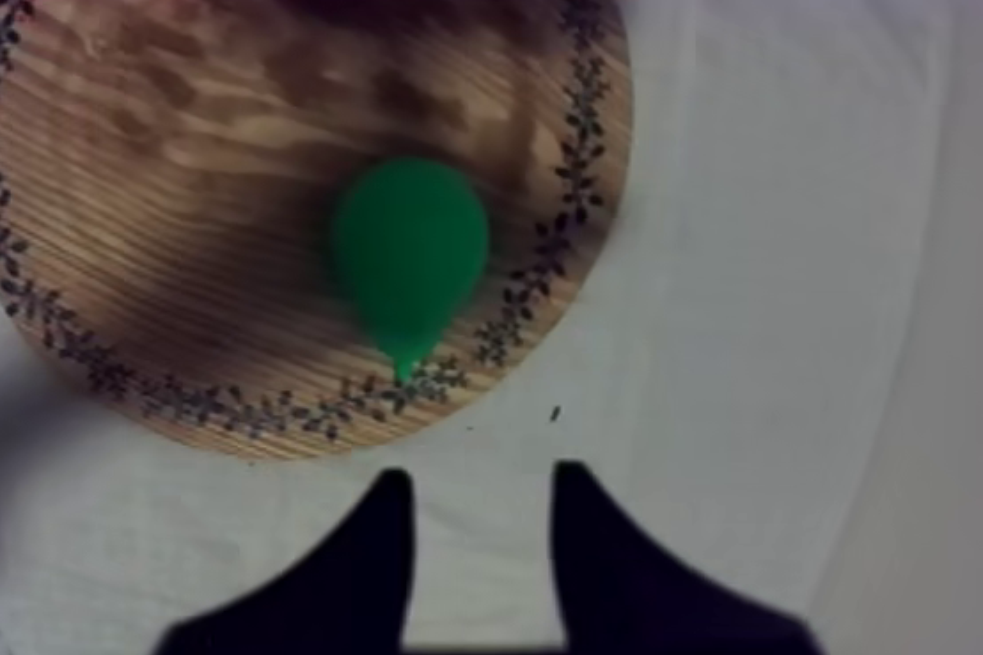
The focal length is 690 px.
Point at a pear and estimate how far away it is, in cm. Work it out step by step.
Position in the image: (408, 251)
Edge pixels: (366, 173), (454, 314)
Apparent size = sqrt((454 - 366)**2 + (314 - 173)**2) = 166 px
Actual size ~ 6.3 cm
Depth = focal length * actual size / apparent size = 690 * 6.3 / 166 = 26.2 cm
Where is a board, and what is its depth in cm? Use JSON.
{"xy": [165, 206], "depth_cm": 25.7}
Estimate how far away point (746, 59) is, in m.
0.312
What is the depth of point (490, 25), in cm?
27.4
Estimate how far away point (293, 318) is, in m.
0.285
